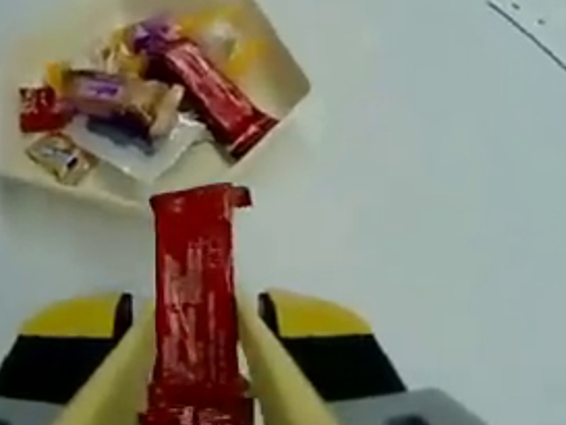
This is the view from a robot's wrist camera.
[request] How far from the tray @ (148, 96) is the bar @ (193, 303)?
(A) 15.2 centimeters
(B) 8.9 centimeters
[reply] A
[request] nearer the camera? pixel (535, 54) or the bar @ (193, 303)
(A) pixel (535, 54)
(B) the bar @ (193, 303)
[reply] B
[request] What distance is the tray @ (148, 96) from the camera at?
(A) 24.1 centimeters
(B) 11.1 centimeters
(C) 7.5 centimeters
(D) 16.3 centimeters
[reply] A
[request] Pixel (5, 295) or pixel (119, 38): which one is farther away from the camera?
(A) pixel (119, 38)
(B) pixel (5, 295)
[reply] A
